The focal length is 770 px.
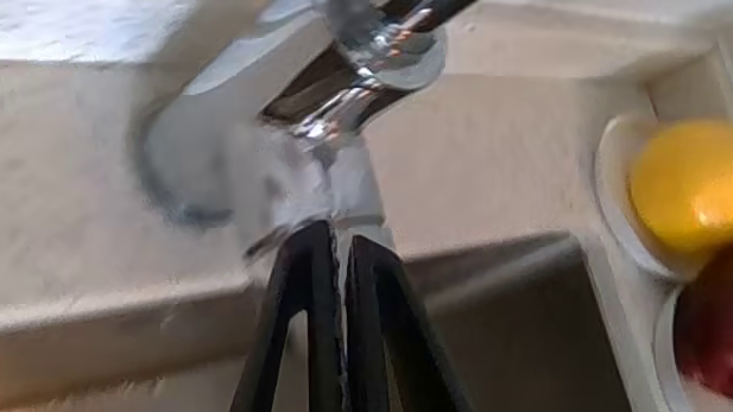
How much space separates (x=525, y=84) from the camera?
50.7 cm

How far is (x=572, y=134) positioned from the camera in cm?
52.2

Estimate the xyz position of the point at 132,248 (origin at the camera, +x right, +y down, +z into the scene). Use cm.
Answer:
(-8.9, 1.6, 28.3)

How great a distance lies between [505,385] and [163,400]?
235 mm

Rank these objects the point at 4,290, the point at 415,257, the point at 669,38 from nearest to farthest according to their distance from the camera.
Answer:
the point at 4,290
the point at 415,257
the point at 669,38

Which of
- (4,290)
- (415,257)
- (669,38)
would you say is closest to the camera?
(4,290)

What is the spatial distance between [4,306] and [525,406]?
0.383 m

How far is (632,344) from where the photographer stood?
484 millimetres

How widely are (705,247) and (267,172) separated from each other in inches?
12.80

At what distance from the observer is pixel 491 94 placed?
0.480 metres

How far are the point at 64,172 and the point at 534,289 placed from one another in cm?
34.0

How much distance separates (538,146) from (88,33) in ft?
0.955

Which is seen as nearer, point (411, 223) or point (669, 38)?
point (411, 223)

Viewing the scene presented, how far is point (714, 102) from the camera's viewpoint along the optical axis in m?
0.578

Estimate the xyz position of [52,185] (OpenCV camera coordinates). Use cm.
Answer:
(-11.6, -0.8, 27.4)

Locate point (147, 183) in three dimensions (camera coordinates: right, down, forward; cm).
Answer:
(-8.7, -0.9, 29.8)

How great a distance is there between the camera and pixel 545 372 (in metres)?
0.521

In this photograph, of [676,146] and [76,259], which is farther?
[676,146]

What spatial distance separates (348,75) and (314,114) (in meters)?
0.023

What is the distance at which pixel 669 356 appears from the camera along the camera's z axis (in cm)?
48.9

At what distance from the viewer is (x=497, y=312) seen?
546mm

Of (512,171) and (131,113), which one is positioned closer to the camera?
(131,113)

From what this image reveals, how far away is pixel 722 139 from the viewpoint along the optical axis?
50.0 centimetres
